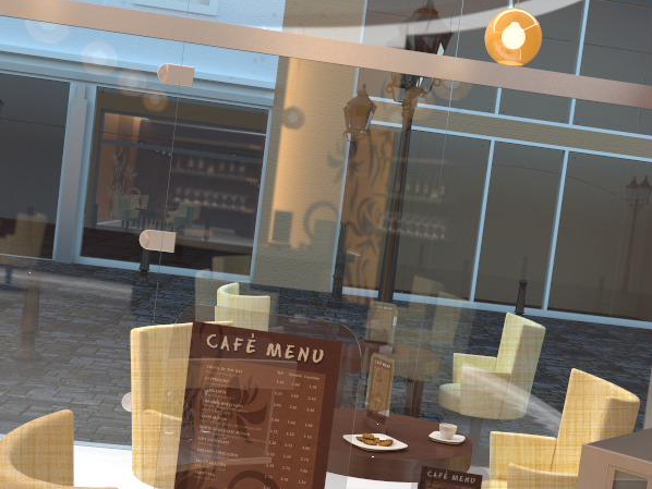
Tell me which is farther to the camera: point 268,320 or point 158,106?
point 158,106

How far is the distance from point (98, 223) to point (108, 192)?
0.20 metres

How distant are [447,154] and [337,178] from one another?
70 cm

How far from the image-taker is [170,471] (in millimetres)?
1305

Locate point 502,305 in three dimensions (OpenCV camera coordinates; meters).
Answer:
(1.11, 0.39, 6.05)

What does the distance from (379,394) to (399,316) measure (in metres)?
1.76

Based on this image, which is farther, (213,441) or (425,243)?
(425,243)

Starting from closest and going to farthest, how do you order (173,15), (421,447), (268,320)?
(268,320)
(421,447)
(173,15)

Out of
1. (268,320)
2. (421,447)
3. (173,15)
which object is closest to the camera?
(268,320)

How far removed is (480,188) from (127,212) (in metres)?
2.16

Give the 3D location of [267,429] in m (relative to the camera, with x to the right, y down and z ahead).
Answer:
(-0.08, 0.24, 1.28)

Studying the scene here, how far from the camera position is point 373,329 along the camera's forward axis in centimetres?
602

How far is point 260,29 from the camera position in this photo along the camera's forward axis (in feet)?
19.3

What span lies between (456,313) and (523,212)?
0.76m

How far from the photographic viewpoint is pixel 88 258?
19.5 feet

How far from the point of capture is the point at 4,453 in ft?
7.67

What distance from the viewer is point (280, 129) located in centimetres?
594

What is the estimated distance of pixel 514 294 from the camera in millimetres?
6048

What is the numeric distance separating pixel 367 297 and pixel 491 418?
1.11 meters

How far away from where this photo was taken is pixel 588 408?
4.45m

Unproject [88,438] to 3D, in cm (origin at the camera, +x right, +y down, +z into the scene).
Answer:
(-144, 118, 599)

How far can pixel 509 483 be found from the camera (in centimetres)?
394
